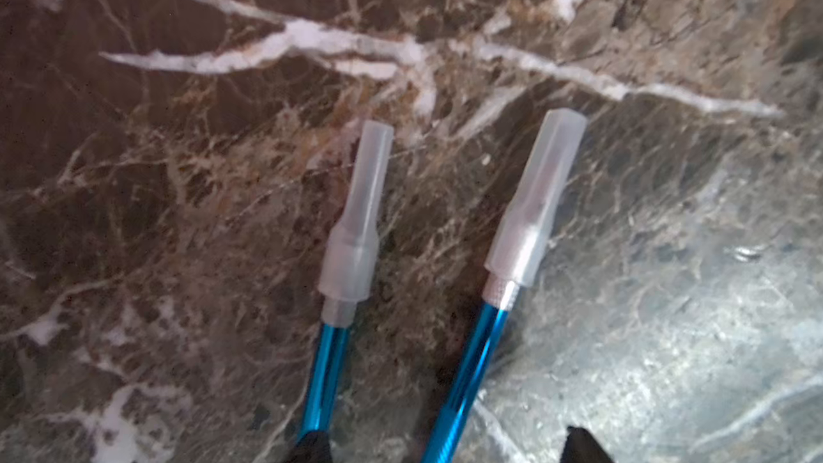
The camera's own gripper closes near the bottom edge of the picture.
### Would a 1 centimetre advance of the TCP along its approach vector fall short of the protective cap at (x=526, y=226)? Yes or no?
Yes

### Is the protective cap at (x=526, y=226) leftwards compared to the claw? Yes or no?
No

